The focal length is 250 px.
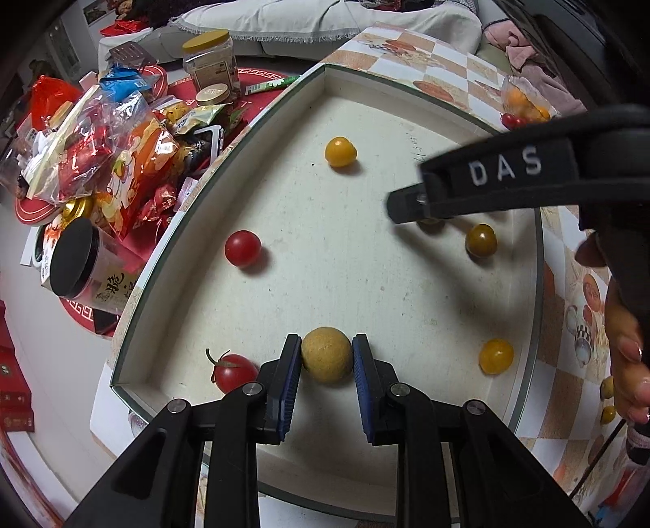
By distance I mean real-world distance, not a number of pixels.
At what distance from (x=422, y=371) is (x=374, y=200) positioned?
111 mm

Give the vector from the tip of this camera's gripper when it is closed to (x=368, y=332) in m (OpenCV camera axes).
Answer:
(0.023, -0.005, 0.003)

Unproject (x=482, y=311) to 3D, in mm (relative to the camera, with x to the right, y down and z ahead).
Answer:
(102, 22, 141)

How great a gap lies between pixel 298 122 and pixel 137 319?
18.4 cm

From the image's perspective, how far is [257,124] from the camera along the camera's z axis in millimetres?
138

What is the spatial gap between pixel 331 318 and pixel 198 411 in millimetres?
84

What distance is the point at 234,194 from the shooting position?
14.6 cm

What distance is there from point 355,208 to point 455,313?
91mm

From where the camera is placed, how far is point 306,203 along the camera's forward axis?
0.507ft

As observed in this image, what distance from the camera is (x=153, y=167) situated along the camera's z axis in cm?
26.6

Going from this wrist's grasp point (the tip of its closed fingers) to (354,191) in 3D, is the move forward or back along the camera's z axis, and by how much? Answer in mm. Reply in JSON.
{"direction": "forward", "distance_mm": 29}

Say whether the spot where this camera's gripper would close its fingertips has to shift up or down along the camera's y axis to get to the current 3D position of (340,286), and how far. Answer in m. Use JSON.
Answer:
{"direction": "up", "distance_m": 0.029}

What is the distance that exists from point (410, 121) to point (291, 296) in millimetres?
191

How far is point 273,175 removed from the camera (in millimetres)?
161

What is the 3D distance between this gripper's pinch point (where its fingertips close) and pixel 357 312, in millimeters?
24

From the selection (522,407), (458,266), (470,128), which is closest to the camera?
(522,407)

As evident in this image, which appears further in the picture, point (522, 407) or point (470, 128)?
point (470, 128)

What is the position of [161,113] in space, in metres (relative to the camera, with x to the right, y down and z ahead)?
(-0.315, -0.312, 0.321)

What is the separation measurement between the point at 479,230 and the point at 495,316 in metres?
0.06

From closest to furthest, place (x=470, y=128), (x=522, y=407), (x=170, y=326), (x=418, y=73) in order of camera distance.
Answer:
(x=522, y=407)
(x=170, y=326)
(x=470, y=128)
(x=418, y=73)

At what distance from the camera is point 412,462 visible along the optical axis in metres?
0.05

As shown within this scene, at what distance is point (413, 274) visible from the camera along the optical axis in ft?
0.47

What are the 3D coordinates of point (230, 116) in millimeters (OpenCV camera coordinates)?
(-162, -270, 335)

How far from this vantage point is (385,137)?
0.588 ft

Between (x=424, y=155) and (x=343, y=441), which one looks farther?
(x=424, y=155)

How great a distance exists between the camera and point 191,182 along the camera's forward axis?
0.31 metres

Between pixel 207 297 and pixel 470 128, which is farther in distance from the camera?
pixel 470 128
